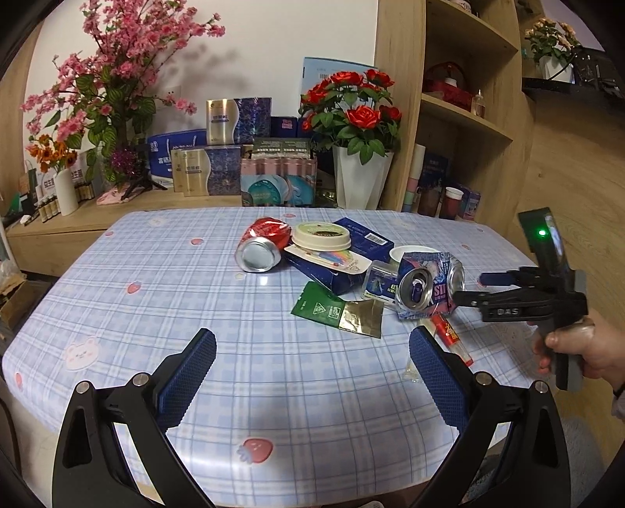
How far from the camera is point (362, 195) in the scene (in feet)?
2.13

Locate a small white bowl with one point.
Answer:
[413,251]

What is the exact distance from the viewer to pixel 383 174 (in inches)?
24.62

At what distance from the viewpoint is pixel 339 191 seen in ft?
2.25

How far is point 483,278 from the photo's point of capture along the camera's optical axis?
28.8cm

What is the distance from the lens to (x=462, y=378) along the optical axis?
0.07m

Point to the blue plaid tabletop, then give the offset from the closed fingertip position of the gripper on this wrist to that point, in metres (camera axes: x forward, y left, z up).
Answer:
[156,297], offset (0.158, 0.218, -0.019)

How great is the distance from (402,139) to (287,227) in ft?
1.48

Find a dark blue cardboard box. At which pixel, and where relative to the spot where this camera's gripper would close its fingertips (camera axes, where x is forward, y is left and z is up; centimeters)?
[365,238], offset (27.1, -9.3, 7.0)

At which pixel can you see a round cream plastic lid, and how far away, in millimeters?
(322, 235), 332 millimeters

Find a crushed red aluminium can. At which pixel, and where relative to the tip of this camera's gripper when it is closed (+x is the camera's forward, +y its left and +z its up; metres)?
[262,244], offset (0.197, 0.067, 0.055)

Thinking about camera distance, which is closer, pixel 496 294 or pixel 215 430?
pixel 215 430

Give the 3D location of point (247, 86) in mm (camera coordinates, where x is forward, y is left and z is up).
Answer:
(720, 242, 662)

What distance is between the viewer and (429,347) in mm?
89

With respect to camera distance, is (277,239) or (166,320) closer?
(166,320)

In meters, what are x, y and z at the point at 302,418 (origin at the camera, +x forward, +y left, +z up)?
(0.182, 0.008, -0.142)

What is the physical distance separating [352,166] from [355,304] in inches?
17.22

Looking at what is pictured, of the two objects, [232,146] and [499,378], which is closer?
[499,378]

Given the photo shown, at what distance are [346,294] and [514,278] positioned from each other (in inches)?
9.64

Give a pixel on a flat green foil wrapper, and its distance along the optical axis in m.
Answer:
[318, 305], 0.291 m

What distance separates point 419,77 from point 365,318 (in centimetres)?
60.5

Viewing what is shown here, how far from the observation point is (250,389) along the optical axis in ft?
0.66

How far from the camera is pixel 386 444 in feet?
0.52
